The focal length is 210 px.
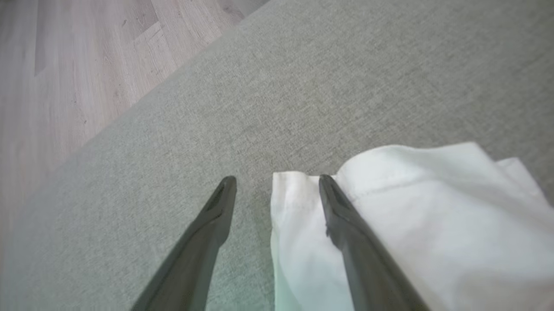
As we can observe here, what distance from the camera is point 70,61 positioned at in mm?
905

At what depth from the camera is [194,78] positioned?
6.63 inches

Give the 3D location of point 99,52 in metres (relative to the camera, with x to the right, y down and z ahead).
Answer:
(-0.750, -0.476, 0.855)

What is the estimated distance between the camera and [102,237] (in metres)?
0.15

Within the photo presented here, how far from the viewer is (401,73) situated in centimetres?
11.0

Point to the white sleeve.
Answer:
(432, 224)

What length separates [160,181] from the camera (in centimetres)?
14.3

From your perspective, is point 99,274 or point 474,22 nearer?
point 474,22

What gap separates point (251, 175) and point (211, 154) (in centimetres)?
3.3

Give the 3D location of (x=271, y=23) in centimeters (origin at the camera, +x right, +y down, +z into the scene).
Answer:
(-0.4, -10.6, 15.7)

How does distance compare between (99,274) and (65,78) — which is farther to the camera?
(65,78)

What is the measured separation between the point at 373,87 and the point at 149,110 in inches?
6.77

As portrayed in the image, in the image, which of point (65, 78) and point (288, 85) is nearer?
point (288, 85)

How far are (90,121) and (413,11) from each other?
1007 millimetres

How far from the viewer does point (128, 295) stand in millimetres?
125

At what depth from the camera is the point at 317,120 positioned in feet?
0.39

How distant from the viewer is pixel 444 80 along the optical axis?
0.335ft

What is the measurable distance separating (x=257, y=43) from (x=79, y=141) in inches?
36.64
